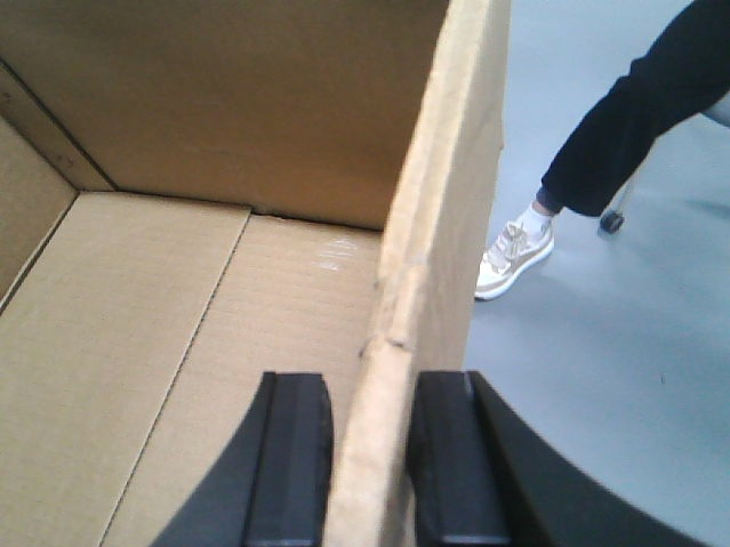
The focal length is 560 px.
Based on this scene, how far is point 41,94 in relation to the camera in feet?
1.07

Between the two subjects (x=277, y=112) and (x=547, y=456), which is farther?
(x=277, y=112)

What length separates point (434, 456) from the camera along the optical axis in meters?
0.09

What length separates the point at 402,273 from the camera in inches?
4.14

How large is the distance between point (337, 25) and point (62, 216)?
0.913 ft

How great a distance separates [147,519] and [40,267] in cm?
18.4

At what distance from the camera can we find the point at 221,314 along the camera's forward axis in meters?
0.34

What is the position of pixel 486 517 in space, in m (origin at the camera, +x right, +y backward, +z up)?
(0.016, -0.077, -0.033)

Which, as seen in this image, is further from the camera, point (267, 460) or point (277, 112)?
point (277, 112)

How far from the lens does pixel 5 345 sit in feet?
1.14

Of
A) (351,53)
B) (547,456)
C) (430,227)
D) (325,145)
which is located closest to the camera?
(547,456)

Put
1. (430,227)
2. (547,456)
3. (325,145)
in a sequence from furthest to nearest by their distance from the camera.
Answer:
(325,145) → (430,227) → (547,456)

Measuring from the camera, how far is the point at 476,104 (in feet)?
0.45

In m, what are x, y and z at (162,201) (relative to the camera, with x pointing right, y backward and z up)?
(-0.140, -0.393, 0.050)

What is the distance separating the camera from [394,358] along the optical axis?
9.6 centimetres

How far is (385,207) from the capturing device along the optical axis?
1.095 feet

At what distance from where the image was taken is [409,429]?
96 mm

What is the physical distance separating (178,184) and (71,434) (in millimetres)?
160

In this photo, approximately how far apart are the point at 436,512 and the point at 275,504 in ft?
0.07

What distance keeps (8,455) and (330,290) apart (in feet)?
0.65

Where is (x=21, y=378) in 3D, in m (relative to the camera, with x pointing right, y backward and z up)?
(-0.202, -0.336, -0.062)

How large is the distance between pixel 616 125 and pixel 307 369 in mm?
875
